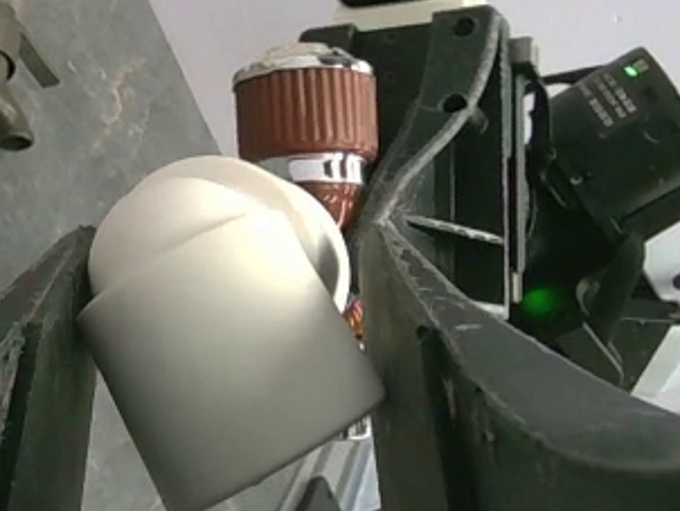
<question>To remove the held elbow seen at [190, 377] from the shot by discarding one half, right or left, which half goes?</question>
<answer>left</answer>
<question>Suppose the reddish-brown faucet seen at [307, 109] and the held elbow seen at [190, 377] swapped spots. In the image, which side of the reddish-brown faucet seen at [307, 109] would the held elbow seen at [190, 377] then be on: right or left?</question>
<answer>right</answer>
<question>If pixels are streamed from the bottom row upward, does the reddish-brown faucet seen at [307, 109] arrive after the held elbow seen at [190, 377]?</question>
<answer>yes</answer>
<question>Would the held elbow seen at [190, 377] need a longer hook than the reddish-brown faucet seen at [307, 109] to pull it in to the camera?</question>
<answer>no</answer>
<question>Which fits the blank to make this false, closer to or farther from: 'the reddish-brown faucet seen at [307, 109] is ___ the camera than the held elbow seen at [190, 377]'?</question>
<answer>closer to</answer>
